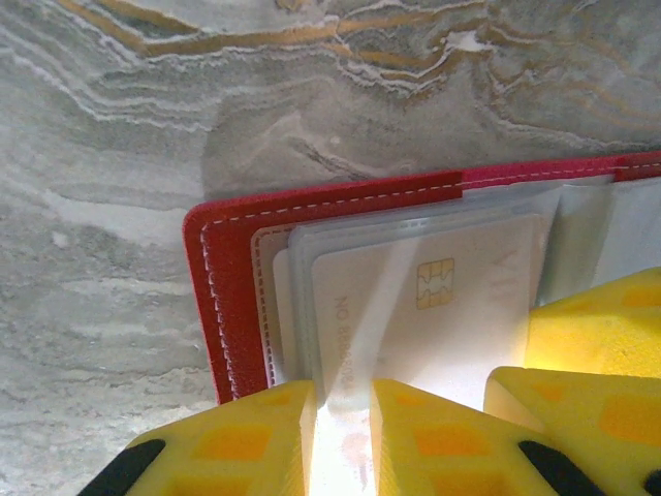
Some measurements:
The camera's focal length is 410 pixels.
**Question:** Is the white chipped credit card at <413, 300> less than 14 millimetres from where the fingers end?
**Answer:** no

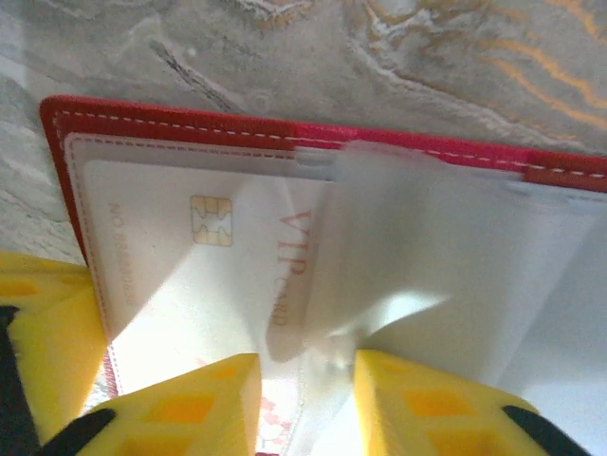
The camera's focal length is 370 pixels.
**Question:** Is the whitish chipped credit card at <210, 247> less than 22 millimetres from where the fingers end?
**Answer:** no

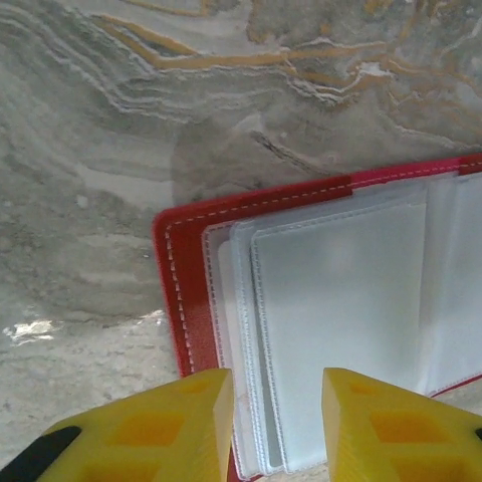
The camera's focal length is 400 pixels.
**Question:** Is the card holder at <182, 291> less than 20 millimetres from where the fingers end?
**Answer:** no

